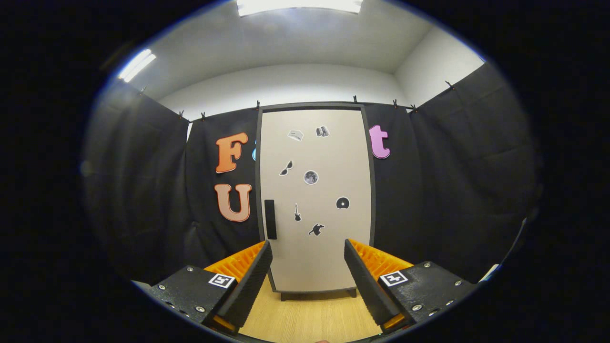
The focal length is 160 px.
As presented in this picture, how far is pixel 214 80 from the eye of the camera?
1.330 meters

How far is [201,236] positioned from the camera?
2.628 ft

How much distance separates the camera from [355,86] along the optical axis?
1318 mm

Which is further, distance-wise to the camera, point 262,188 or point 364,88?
point 364,88

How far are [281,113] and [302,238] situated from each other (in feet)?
1.210

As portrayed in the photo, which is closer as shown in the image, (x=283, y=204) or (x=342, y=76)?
(x=283, y=204)

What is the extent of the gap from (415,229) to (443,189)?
1.159 ft

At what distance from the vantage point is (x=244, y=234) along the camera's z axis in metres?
0.836

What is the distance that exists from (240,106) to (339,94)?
3.180 ft

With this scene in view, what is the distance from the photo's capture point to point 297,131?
1.211ft

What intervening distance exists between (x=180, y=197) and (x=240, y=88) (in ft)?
4.512

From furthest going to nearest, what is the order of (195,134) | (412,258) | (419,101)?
(419,101) → (195,134) → (412,258)

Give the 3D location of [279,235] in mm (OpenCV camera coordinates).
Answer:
(-73, 159, 349)

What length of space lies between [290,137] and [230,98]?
4.770ft

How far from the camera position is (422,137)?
0.843 meters

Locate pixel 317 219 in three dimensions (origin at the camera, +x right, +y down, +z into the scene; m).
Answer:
(0.018, 0.109, 0.346)

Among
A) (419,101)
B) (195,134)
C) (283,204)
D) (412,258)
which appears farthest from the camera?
(419,101)

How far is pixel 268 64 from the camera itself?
133.9cm

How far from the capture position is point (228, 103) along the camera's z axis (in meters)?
1.272

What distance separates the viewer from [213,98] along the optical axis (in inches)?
50.51

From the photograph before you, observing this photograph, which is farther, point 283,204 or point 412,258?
point 412,258

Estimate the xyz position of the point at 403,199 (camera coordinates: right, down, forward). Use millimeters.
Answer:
(577, 152, 822)

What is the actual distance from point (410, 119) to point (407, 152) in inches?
11.98
